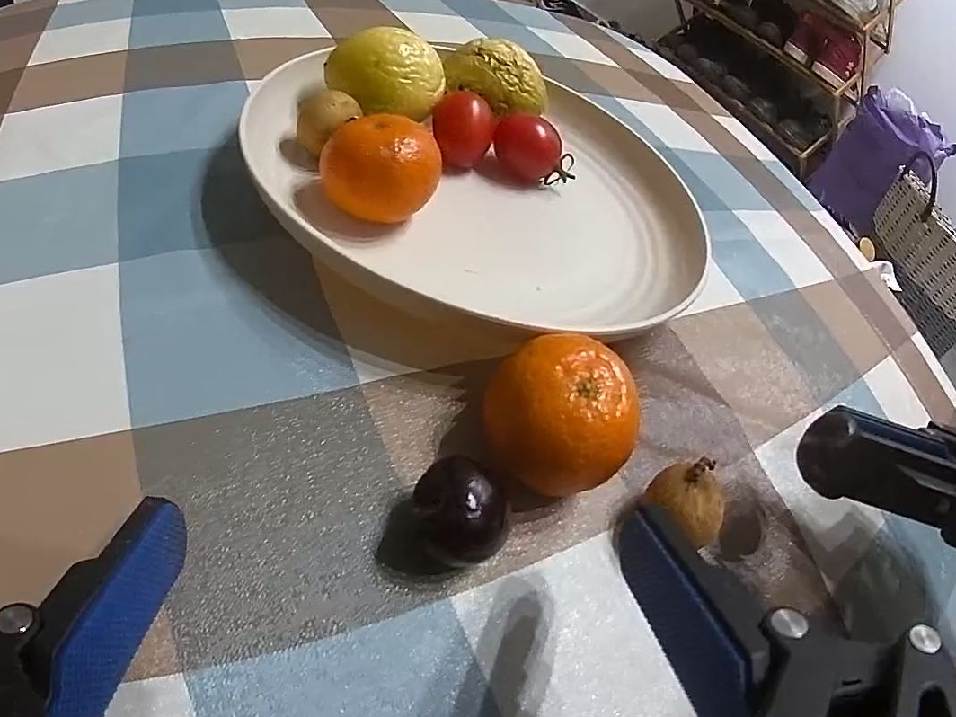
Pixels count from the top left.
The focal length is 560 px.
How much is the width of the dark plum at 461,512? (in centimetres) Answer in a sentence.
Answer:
Side to side, the width of the dark plum at 461,512 is about 2.1 centimetres.
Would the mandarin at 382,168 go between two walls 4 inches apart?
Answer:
Yep.
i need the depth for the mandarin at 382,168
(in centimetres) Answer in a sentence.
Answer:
The mandarin at 382,168 is at a depth of 17.5 centimetres.
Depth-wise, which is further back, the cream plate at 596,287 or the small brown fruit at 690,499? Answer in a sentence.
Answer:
Ranking the cream plate at 596,287 and the small brown fruit at 690,499 by depth, the farther comes out as the cream plate.
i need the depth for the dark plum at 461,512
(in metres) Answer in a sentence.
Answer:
In this image, the depth of the dark plum at 461,512 is roughly 0.118 metres.
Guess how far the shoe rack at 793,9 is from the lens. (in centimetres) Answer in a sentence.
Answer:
Relative to the camera, the shoe rack at 793,9 sits at a depth of 108.5 centimetres.
